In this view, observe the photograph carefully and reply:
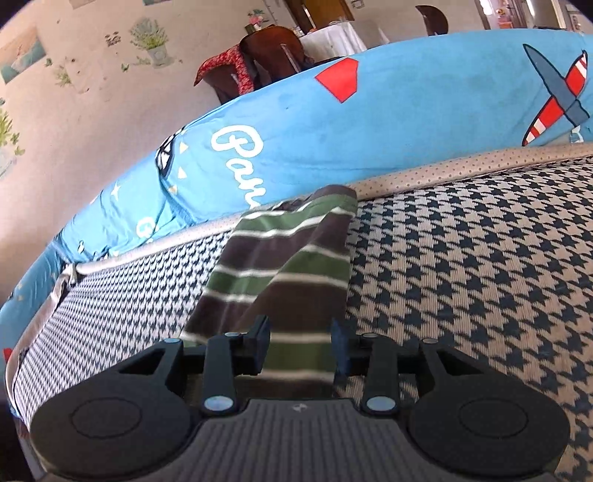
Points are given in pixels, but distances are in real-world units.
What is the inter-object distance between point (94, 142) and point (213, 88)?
86.4 cm

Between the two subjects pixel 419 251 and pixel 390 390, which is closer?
pixel 390 390

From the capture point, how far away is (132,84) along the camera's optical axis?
123.2 centimetres

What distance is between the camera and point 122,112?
1.221 m

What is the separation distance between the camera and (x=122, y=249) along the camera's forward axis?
0.591 meters

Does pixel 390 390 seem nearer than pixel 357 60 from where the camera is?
Yes

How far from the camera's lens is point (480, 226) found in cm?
21.4

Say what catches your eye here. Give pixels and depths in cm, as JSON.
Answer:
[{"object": "blue quilt", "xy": [408, 122], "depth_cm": 29.3}, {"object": "mat", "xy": [482, 260], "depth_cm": 19.1}, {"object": "garment", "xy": [282, 274], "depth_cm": 22.8}]

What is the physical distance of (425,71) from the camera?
0.254m

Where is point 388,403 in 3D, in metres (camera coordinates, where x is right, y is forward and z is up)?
(0.021, 0.056, -0.034)

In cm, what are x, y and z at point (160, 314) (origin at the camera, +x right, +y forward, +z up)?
(-19.4, 34.8, -7.9)

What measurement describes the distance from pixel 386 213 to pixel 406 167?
8.4cm

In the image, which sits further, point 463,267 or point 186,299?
point 186,299

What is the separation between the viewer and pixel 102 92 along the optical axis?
1.093 meters

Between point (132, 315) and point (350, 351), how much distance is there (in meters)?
0.413

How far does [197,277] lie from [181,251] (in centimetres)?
11.5

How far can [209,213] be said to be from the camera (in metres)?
0.454

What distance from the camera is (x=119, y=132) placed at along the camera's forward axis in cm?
123.5
